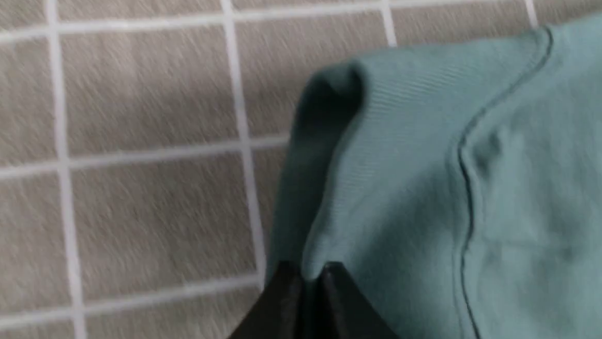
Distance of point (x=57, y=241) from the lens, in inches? 4.9 in.
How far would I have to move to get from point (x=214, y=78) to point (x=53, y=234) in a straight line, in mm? 62 mm.
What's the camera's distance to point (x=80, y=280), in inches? 4.9 in.
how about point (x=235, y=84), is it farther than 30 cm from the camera No.
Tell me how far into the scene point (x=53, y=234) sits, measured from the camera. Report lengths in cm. 12.5 cm.
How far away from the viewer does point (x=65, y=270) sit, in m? 0.124 m.
